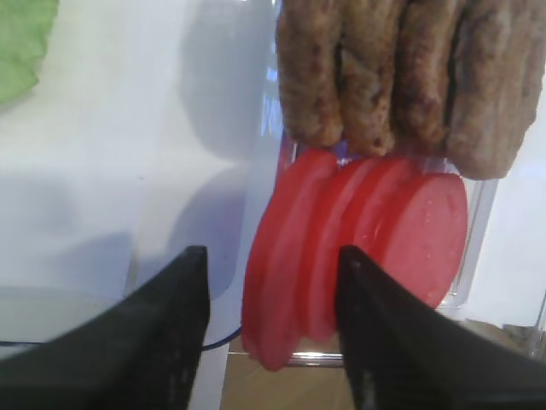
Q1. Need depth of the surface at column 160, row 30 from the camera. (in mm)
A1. ~180 mm.

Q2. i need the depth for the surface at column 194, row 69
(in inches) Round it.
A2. ~7 in.

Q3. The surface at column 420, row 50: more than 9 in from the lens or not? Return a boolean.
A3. False

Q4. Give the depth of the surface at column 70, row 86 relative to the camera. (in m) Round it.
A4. ~0.18 m.

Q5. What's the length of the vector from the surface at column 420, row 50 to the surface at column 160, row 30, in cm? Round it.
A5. ~11 cm.

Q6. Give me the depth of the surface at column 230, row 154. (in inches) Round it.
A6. ~8 in.

